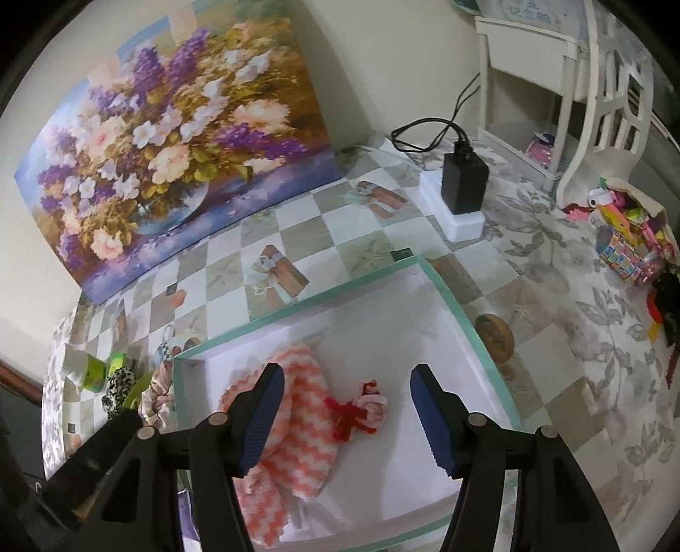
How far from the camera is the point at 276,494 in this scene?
17.2 centimetres

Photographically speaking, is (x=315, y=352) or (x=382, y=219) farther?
(x=382, y=219)

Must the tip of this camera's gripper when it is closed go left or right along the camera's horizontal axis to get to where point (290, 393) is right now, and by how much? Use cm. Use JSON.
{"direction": "left", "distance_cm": 4.7}

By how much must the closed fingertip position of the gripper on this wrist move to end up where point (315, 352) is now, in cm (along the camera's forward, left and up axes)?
(12.1, 2.9, -1.5)

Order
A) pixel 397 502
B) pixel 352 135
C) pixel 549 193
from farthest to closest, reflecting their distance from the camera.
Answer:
pixel 352 135 → pixel 549 193 → pixel 397 502

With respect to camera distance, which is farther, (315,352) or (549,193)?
(549,193)

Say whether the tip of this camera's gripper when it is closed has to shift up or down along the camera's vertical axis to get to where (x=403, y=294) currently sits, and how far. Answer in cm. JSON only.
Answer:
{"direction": "up", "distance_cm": 4.2}

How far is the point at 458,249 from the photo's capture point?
28.6 centimetres

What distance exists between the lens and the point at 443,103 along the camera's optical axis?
1.273ft

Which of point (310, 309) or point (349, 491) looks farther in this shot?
point (310, 309)

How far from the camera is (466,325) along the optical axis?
0.694 ft

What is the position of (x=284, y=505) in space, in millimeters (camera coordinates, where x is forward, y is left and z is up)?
(171, 53, -181)

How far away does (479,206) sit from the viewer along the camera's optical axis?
26.2cm

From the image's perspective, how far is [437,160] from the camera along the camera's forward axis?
15.28 inches

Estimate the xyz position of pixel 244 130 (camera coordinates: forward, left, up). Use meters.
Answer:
(0.301, 0.146, 0.245)

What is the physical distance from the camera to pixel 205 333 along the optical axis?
11.44 inches

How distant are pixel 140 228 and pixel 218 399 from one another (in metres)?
0.331

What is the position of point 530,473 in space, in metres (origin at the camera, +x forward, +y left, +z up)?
(0.051, -0.057, -0.053)

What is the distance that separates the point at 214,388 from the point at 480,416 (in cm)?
26.3

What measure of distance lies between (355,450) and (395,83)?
556 millimetres

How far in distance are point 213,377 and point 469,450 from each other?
268 mm

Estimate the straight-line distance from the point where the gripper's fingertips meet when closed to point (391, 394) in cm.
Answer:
10.8

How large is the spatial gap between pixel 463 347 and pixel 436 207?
0.599 ft

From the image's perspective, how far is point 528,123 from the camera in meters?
0.449

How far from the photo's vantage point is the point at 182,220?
360 mm

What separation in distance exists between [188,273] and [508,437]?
0.422 m

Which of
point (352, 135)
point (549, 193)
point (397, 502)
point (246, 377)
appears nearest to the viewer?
point (397, 502)
